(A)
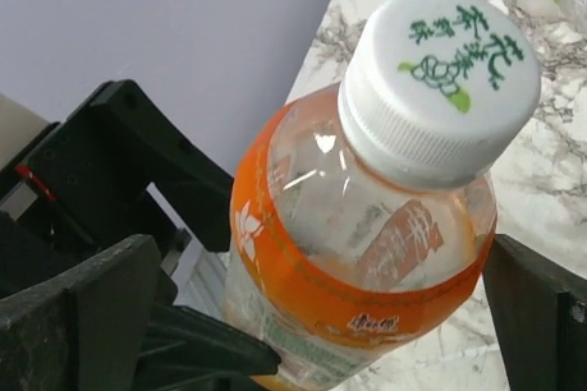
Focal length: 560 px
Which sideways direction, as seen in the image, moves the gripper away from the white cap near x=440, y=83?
left
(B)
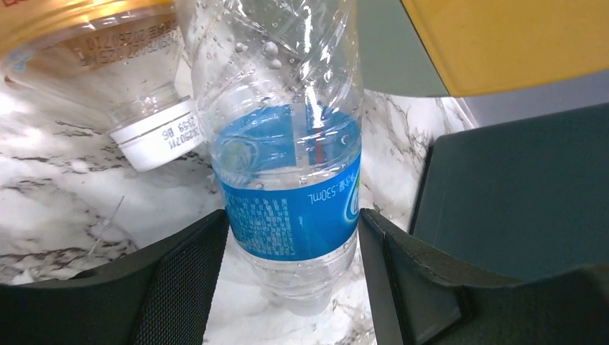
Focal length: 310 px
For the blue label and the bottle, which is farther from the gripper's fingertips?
bottle
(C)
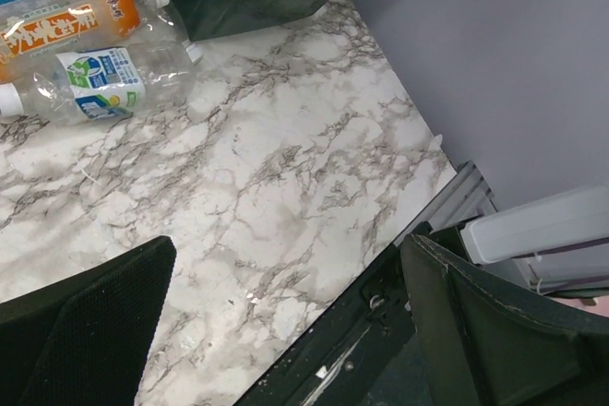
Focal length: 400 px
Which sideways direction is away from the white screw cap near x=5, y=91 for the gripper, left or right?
right
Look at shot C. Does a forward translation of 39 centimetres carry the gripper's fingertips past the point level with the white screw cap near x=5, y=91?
Yes
